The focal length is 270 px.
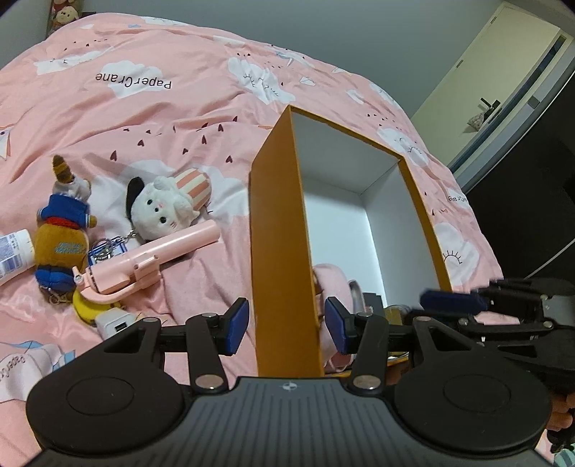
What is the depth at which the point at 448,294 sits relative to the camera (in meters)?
0.20

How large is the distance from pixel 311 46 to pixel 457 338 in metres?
2.18

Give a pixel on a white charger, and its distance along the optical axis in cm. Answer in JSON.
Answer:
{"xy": [115, 323], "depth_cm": 19.2}

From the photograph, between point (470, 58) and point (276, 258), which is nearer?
point (276, 258)

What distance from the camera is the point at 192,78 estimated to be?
0.51 metres

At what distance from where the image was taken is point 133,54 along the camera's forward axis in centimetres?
41.7

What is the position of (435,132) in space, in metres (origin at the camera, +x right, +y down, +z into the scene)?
(1.309, -0.967, 1.992)

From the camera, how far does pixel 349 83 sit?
1.11 metres

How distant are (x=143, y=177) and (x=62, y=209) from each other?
12.2 cm

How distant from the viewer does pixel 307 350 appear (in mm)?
178

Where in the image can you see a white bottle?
(13,255)

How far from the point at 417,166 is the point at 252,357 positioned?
849 millimetres

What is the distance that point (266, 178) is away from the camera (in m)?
0.32

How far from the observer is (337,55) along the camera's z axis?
1.73 metres

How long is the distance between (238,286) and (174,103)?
0.37 meters

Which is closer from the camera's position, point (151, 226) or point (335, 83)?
point (151, 226)

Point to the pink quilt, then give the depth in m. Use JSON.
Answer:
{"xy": [144, 108], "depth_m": 0.385}

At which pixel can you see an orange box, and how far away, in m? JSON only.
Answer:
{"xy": [280, 230], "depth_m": 0.253}

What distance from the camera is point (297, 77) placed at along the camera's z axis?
0.84 metres

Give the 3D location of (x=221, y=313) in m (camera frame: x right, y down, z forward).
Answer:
(-0.070, 0.075, 0.267)

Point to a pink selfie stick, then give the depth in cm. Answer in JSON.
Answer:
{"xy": [151, 259], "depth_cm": 24.4}

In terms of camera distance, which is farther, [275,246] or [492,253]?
[492,253]

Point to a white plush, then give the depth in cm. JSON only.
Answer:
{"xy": [162, 208], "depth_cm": 28.4}
